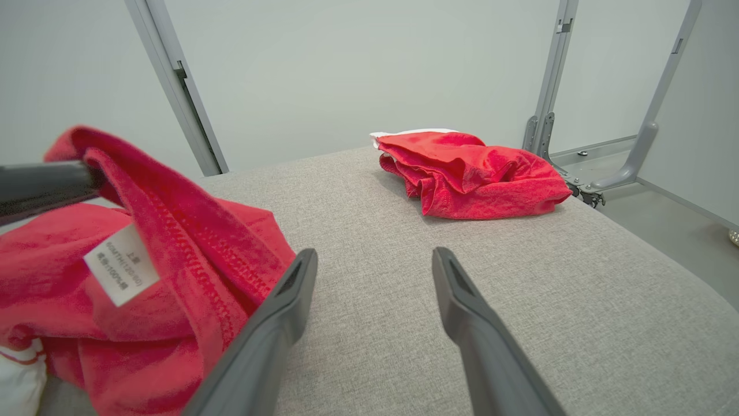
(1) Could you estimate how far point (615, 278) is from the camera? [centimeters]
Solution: 22.3 cm
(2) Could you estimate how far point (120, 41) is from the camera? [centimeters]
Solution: 56.5 cm
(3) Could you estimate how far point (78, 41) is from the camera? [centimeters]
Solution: 54.2 cm
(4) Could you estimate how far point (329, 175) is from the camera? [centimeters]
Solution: 38.8 cm
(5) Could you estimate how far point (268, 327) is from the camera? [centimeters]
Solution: 7.3 cm
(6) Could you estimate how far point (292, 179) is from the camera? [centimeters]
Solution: 38.9 cm
